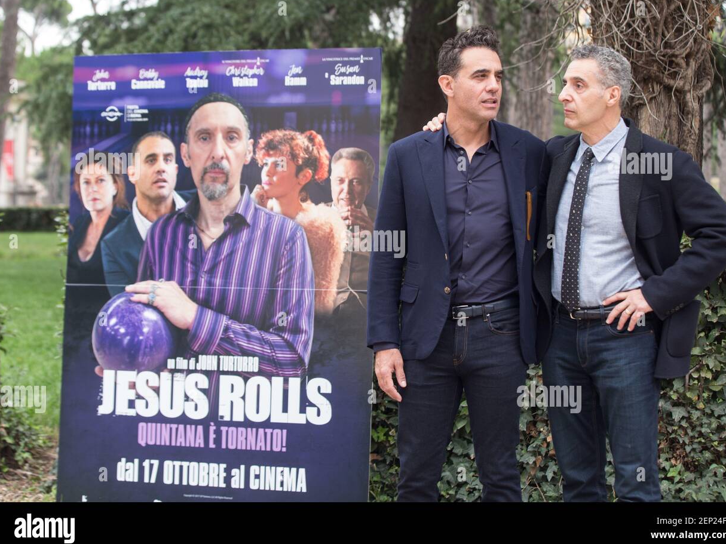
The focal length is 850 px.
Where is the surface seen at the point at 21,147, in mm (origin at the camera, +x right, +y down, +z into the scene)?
(-20974, -7678, 52292)

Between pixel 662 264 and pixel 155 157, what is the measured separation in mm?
2750

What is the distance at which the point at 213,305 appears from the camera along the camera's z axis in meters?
4.53

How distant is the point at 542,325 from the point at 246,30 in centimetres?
765

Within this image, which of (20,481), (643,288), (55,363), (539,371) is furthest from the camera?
(55,363)

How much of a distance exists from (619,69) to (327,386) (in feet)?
7.04

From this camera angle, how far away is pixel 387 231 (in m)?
3.39

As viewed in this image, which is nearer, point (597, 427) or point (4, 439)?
point (597, 427)

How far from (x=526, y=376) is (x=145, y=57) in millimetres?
2674

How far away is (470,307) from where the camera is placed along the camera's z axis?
3.25m

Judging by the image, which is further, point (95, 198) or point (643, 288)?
point (95, 198)

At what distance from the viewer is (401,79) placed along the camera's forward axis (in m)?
11.4

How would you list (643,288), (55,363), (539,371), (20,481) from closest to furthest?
(643,288) < (539,371) < (20,481) < (55,363)

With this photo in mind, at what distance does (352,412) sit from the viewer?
4.37 meters

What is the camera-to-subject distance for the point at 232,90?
4.56 metres

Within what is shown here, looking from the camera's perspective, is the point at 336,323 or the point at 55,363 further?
the point at 55,363

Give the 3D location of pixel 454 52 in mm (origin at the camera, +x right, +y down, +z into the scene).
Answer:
(364, -874, 3361)

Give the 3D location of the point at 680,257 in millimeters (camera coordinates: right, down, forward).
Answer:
(1175, -55, 3117)

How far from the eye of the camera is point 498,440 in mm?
3336

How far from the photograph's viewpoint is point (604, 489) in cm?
338

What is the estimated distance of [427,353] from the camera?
325 cm

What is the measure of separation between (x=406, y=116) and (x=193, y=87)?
607 centimetres

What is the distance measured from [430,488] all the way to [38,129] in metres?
10.4
